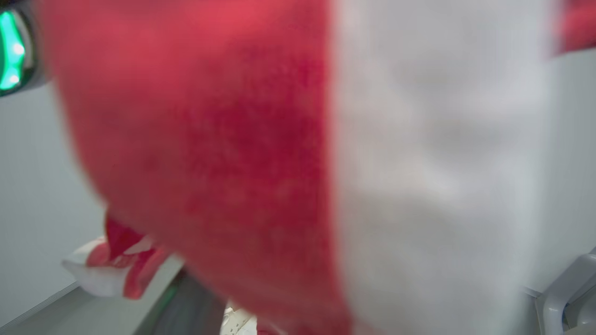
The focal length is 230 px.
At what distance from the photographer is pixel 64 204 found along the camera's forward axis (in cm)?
42.6

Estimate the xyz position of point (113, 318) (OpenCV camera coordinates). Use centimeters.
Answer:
(-42.1, 34.9, 50.0)

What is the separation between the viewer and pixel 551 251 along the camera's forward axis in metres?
0.47

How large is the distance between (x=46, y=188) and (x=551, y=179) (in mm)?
960

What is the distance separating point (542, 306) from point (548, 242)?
6.59 inches

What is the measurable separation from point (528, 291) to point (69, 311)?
1.08 metres

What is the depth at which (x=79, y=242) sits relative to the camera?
0.47 m

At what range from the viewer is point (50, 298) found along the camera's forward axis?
0.46 metres

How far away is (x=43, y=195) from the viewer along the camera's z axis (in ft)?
1.29

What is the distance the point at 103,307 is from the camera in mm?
517

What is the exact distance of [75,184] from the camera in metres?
0.43

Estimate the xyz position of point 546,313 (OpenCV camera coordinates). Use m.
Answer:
(0.564, 0.333, 0.477)

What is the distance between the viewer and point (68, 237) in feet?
1.48

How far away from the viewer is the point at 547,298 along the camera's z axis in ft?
1.62

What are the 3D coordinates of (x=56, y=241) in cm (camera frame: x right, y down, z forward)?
(-48.4, 15.0, 43.3)
